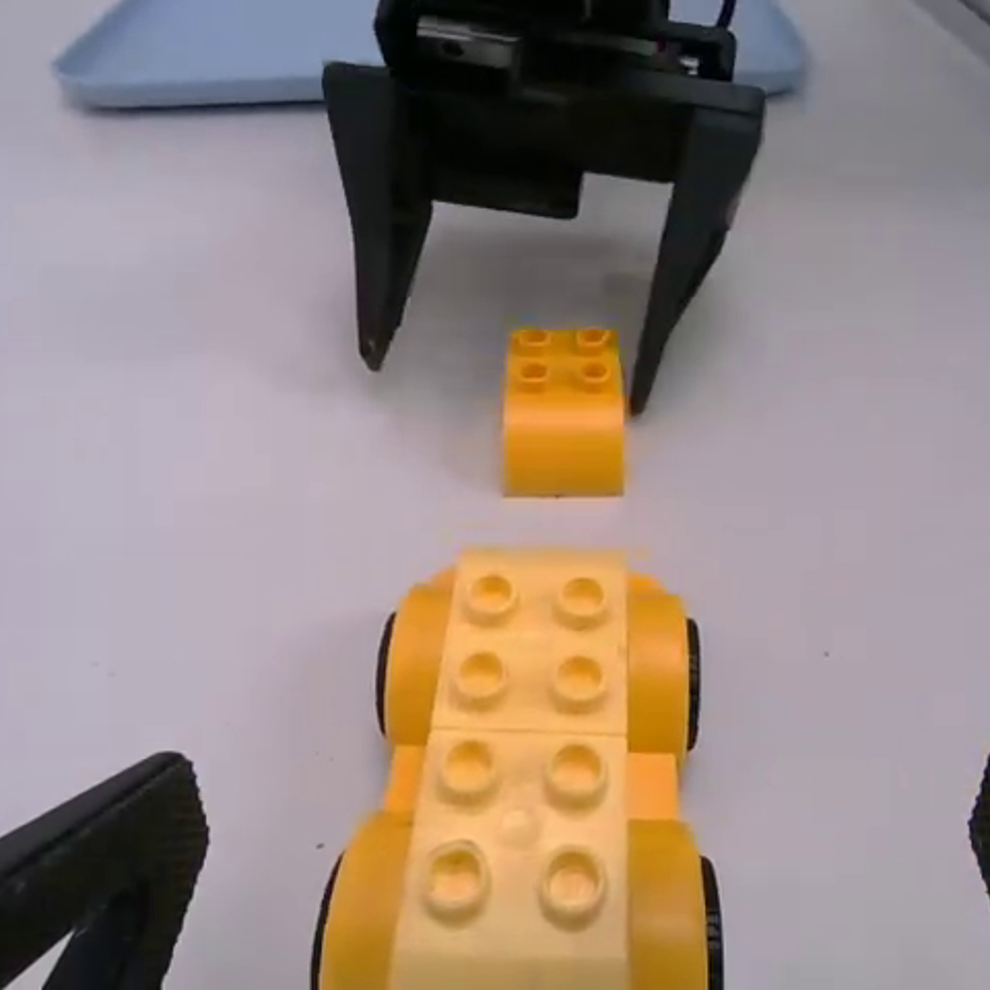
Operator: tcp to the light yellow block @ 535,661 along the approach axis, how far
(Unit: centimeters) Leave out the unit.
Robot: 4.3
